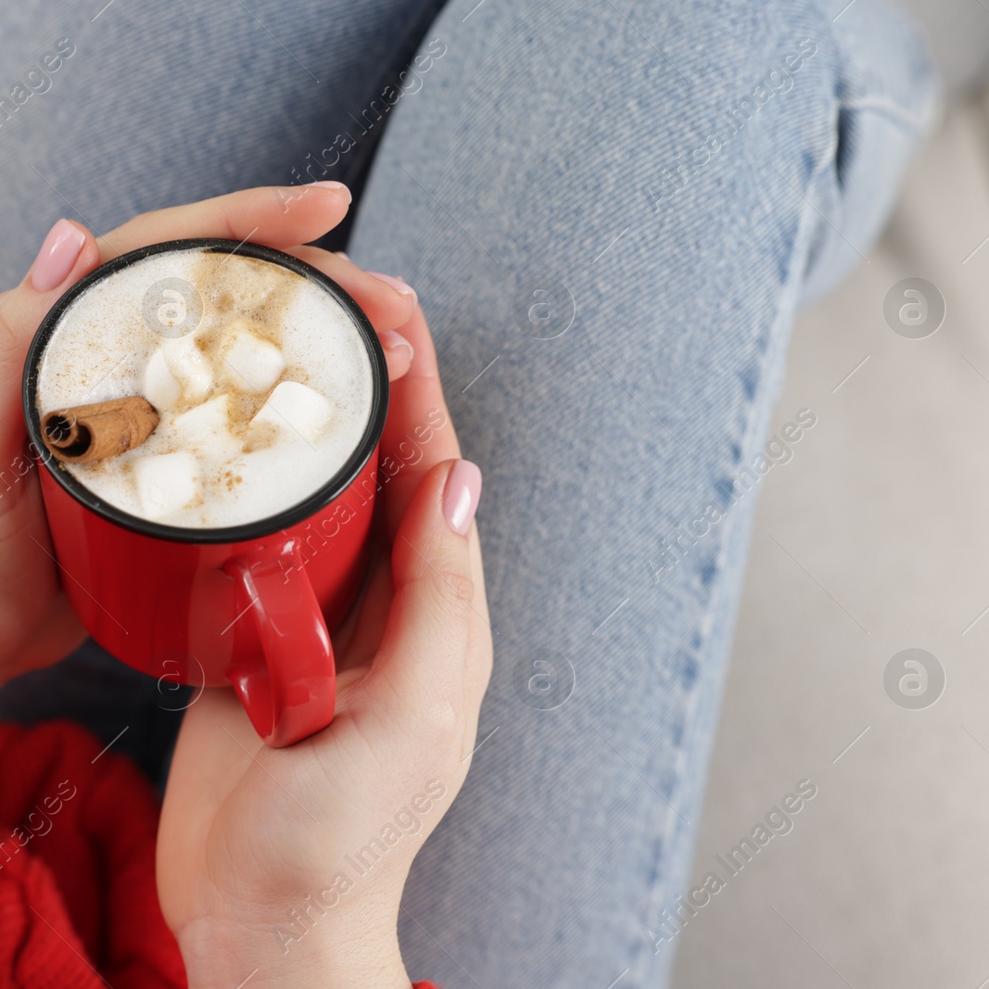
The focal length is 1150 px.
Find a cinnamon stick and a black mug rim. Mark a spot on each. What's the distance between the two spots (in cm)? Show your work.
Cinnamon stick: pixel (99, 429), depth ≈ 25.0 cm
Black mug rim: pixel (224, 531), depth ≈ 24.4 cm
Gap in the image plane ≈ 3.5 cm
Depth gap = 25.0 − 24.4 = 0.6 cm
Total distance = √(gap in the image plane² + depth gap²) = √(3.5² + 0.6²) = 3.6 cm
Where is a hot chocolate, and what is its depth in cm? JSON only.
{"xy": [214, 385], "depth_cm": 27.3}
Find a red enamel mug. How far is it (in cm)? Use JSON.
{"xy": [220, 573], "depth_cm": 25.5}
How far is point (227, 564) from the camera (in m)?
0.25
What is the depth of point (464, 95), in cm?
38.5
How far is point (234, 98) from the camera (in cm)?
40.9
